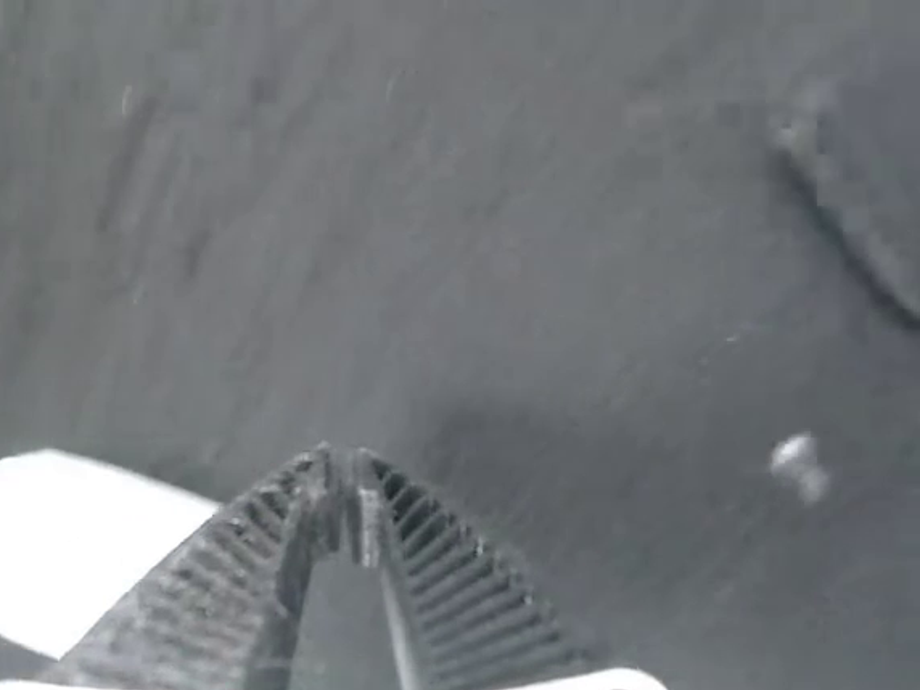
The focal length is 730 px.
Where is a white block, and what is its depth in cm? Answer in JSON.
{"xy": [68, 539], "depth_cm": 14.5}
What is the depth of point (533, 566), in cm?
14.5
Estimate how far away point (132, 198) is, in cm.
14.5
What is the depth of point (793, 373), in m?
0.143
